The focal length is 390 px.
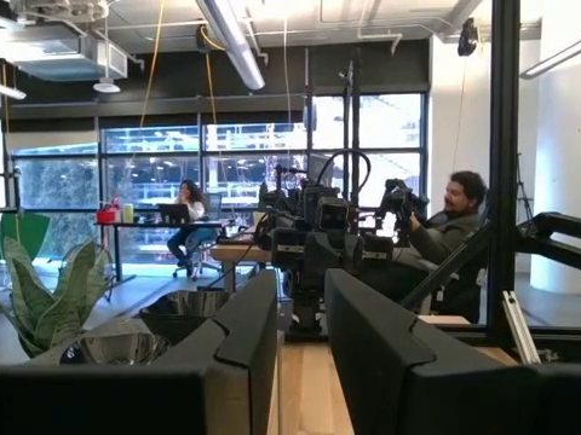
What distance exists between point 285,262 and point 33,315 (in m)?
0.343

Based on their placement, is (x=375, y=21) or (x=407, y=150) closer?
(x=375, y=21)

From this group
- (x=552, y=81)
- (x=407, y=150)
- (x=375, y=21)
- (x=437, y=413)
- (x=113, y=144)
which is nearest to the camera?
(x=437, y=413)

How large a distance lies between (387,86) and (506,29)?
3.372 m

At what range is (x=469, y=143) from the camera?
12.262 feet

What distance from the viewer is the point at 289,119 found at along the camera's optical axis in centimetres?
401.6

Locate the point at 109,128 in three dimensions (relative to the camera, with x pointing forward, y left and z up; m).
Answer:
(4.247, 2.017, 0.991)

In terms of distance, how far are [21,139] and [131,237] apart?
69.61 inches

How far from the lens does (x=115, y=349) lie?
0.331 meters

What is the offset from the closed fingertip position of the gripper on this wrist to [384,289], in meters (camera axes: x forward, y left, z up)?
(2.258, -0.551, -0.409)

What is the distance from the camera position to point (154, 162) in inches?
166.02

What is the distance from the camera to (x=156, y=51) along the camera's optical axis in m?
3.969

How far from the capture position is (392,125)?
153.42 inches

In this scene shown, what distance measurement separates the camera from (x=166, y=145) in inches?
165.23

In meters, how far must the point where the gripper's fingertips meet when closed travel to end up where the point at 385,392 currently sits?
0.045

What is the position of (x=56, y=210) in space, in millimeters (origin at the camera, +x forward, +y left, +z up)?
(4320, 2686, 77)

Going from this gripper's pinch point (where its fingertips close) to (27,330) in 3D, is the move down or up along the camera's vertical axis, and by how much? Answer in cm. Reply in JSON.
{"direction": "down", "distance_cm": 10.8}

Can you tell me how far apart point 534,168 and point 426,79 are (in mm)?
1272

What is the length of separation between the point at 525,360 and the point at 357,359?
0.724m

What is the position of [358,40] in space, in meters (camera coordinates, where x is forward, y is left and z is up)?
(3.835, -0.655, 1.714)

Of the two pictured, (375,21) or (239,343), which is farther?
(375,21)

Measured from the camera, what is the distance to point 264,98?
13.208 ft

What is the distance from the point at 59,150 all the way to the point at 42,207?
683 millimetres

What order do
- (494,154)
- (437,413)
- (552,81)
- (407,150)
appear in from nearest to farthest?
(437,413) → (494,154) → (552,81) → (407,150)

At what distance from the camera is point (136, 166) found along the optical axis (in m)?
4.238

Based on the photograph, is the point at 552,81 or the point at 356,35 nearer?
the point at 552,81

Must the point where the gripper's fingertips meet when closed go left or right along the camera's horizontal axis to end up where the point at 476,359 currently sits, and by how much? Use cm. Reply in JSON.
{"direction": "right", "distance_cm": 2.5}
